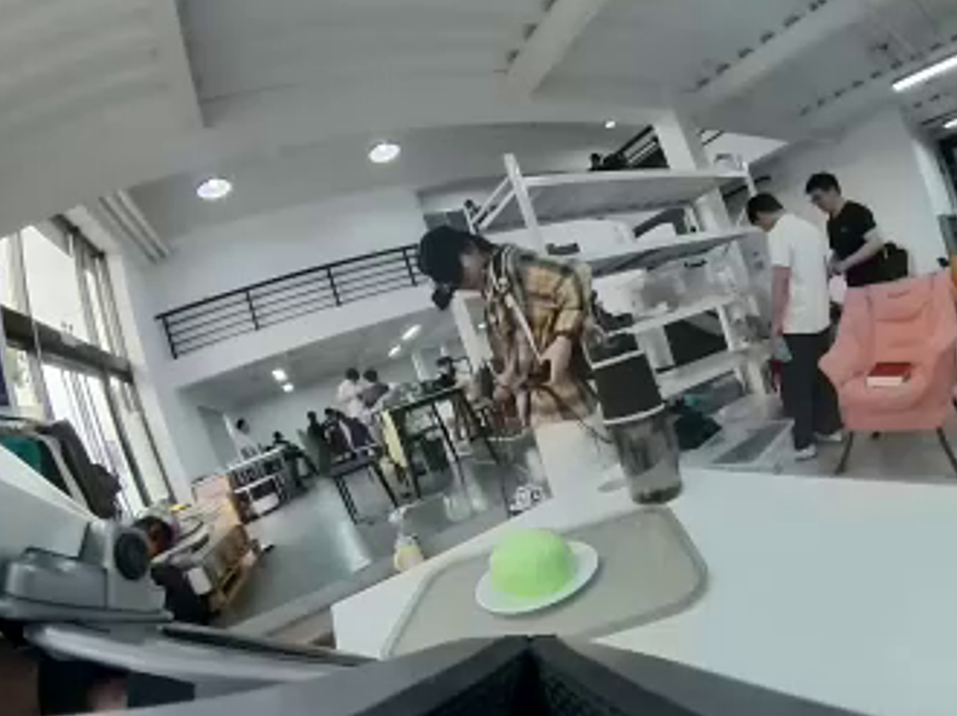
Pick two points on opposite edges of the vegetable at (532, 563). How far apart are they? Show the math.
Physical size ≈ 9.2 cm
Edges: (491, 563), (572, 563)
Size in pixels = 572 - 491 = 81 px
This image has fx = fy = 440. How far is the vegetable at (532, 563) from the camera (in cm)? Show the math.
Distance from the camera = focal length * physical size / size in pixels = 440 * 9.2 / 81 = 50.0 cm
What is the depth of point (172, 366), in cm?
576.0
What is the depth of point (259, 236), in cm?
621.0
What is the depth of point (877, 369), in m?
1.822
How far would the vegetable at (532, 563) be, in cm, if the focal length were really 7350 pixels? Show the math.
Distance from the camera = focal length * physical size / size in pixels = 7350 * 9.2 / 81 = 834.8 cm
